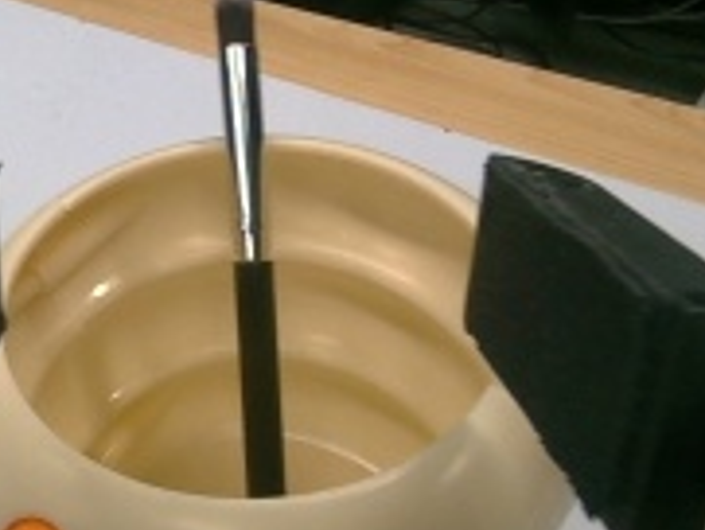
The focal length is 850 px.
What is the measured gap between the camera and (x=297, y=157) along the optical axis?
6.31 inches

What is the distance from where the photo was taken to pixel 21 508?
0.345ft

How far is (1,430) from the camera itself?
0.361 feet

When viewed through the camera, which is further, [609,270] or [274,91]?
[274,91]

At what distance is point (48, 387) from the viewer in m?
0.159

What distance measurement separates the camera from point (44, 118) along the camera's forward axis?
1.132ft

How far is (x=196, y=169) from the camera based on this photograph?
159 mm

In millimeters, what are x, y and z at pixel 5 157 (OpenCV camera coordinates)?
(-140, -43, 323)

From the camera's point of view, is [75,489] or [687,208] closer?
[75,489]

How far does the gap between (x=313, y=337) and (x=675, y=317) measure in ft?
0.405

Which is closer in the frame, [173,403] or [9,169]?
[173,403]

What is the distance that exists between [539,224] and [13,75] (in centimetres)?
34.3

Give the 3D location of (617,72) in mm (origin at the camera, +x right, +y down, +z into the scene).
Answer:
(509, -385, 1792)

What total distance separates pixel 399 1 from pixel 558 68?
0.380 metres

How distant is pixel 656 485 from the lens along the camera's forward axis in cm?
7.9

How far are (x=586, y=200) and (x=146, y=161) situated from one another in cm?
8.8

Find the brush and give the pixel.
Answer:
(255,356)

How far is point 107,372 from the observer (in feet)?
0.569
